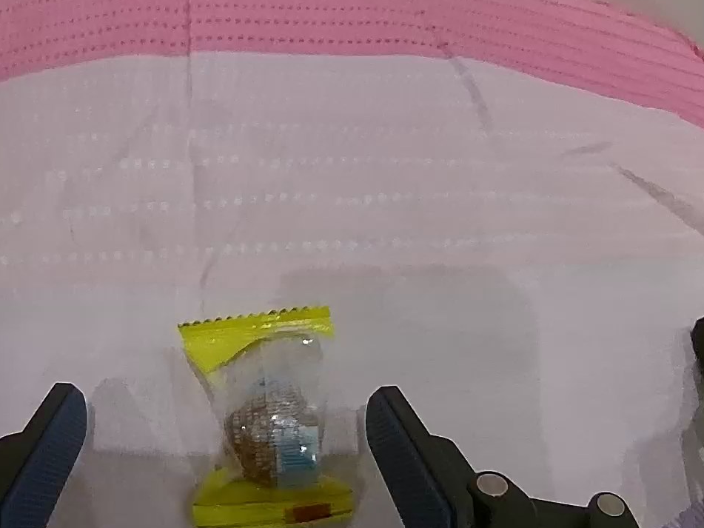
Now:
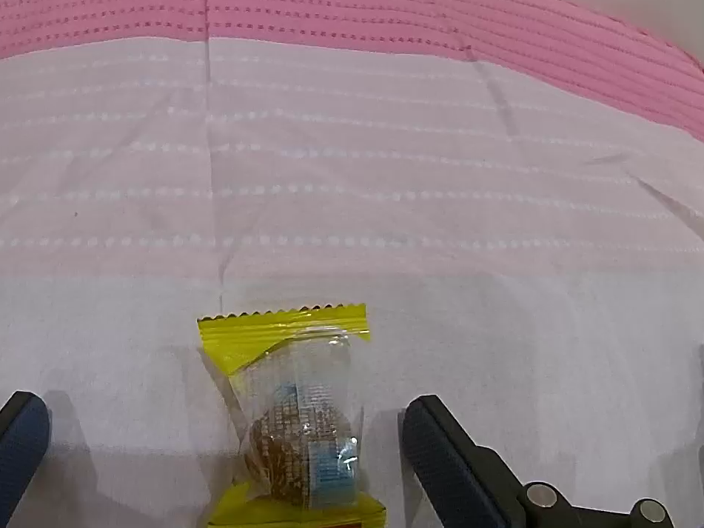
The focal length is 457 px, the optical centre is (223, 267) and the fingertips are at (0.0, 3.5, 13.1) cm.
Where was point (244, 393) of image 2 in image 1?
[220, 389]
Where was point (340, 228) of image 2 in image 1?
[314, 233]
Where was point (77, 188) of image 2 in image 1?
[72, 206]
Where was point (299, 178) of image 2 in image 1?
[275, 187]
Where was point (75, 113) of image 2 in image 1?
[68, 134]
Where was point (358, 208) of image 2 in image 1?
[331, 213]
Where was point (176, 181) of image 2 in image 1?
[161, 195]
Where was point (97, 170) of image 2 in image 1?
[90, 188]
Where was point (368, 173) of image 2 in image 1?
[341, 178]
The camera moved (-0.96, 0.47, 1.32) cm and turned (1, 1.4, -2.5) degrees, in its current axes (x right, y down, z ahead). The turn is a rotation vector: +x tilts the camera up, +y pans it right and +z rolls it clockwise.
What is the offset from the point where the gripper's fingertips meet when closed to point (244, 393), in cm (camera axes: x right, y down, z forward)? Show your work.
Match in image 1: (220, 389)
Lens distortion: small
Without the rotation = (220, 389) rotated by (-1, -1.4, 2.5) degrees = (203, 397)
Parallax in x = 203 - 244 = -41 px
Pixels from centre = 203 - 223 = -20 px
Depth = (focal length * move right - pixels from centre * move ahead) / parallax = (457 * (-0.96) - (-20) * 1.32) / (-41) = (-438.72 - (-26.4)) / (-41) = -412.32 / (-41) = 10.1 cm
Right of the camera = (x - centre x) * depth / focal length = (244 - 223) * 10.1 / 457 = 0.5 cm
Down from the camera = (y - centre y) * depth / focal length = (393 - 267) * 10.1 / 457 = 2.8 cm
Offset = (right, down, depth) - fingertips = (0.5, 2.8, 10.1) - (0.0, 3.5, 13.1) = (0.5, -0.7, -3.0) cm
Between the fingers? maybe
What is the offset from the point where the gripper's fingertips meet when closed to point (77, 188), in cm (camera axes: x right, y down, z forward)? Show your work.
Match in image 1: (72, 206)
Lens distortion: small
Without the rotation = (72, 206) rotated by (-1, -1.4, 2.5) degrees = (63, 207)
Parallax in y = 207 - 188 = 19 px
Pixels from centre = 207 - 267 = -60 px
Depth = (focal length * move down - pixels from centre * move ahead) / parallax = (457 * 0.47 - (-60) * 1.32) / 19 = (214.79 - (-79.2)) / 19 = 293.99 / 19 = 15.5 cm
Right of the camera: about -5.2 cm
Down from the camera: about -2.8 cm
Offset = (right, down, depth) - fingertips = (-5.2, -2.8, 15.5) - (0.0, 3.5, 13.1) = (-5.2, -6.3, 2.4) cm
Between the fingers? no
